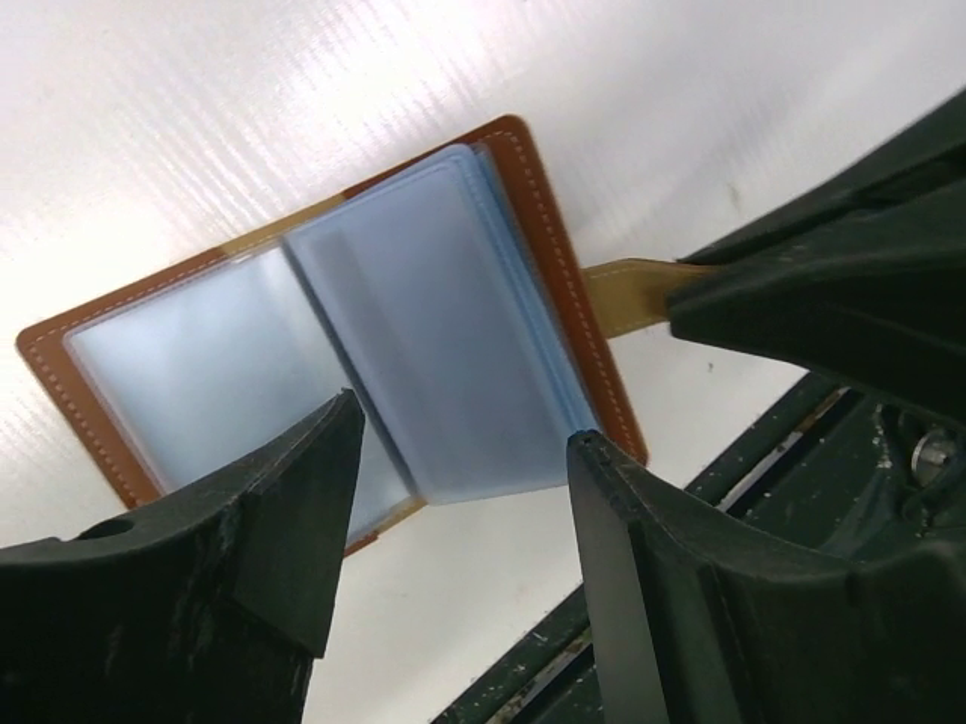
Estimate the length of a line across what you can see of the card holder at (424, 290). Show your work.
True size ≈ 14.4 cm
Opposite edges: (98, 463), (581, 285)
Size in the image = √((581 - 98)² + (463 - 285)²) = 515 px
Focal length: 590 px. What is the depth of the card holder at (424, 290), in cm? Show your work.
Depth = focal length · true size / size in the image = 590 · 14.4 / 515 = 16.5 cm
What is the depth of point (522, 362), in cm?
15.5
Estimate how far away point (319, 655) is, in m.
0.12
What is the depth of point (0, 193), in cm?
15.1
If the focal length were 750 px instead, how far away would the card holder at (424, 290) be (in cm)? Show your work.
Depth = focal length · true size / size in the image = 750 · 14.4 / 515 = 21.0 cm
